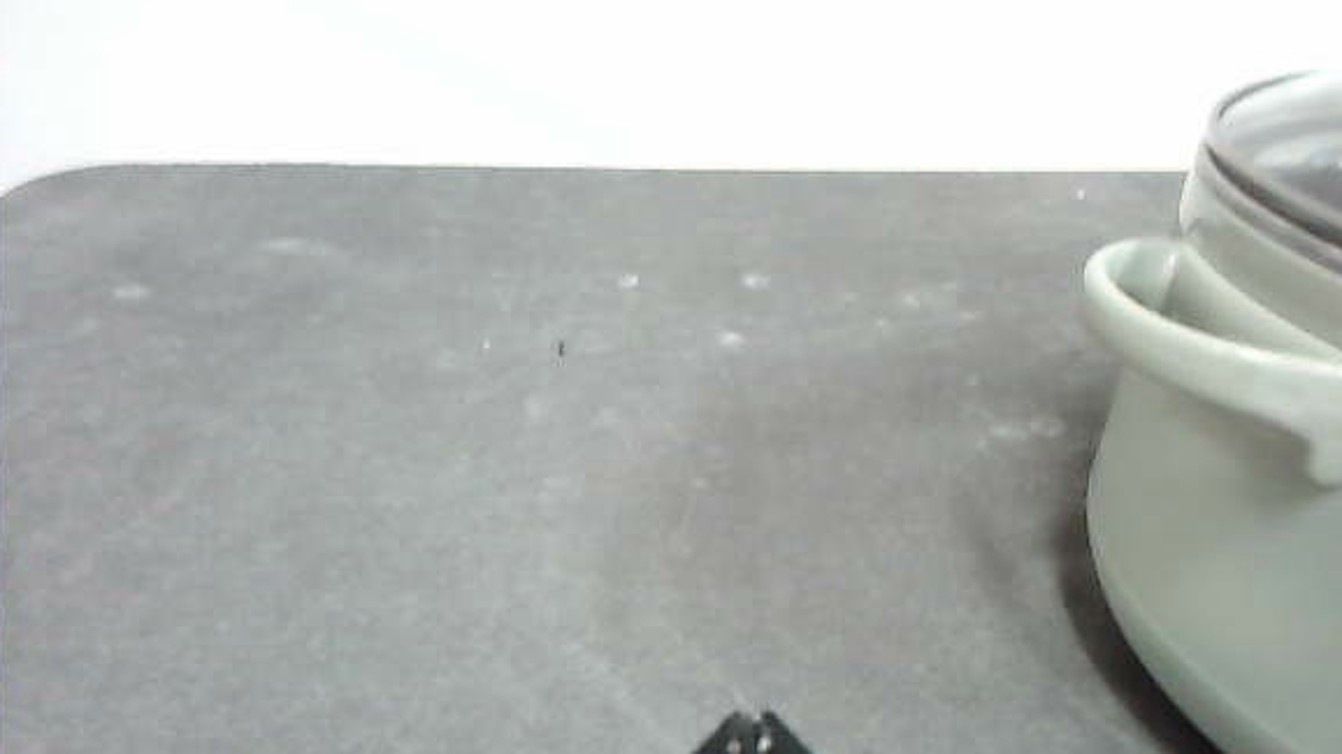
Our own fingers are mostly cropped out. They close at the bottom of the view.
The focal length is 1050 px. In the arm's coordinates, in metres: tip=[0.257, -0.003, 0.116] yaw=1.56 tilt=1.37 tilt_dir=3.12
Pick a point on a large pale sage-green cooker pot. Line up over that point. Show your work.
Large pale sage-green cooker pot: at (1292, 606)
Going straight down, the gripper lands: below the image
Gap right in the image ≈ 0.115 m
Gap up in the image ≈ 0.082 m
Image right, in the arm's axes = (cos(yaw), sin(yaw)) = (cos(1.56), sin(1.56)) = (0.011, 1.000)
Image up, in the arm's axes = (-sin(yaw), cos(yaw)) = (-1.000, 0.011)
Move = gap right · image right + gap up · image up = 0.115 · (0.011, 1.000) + 0.082 · (-1.000, 0.011) = (-0.081, 0.116) m
Goal = tip + move = (0.257, -0.003) + (-0.081, 0.116) = (0.176, 0.113) m
Distance to move = √((-0.081)² + 0.116²) = 0.141 m
Lined up already (within 0.02 m)? 0.141 ≥ 0.02, so no
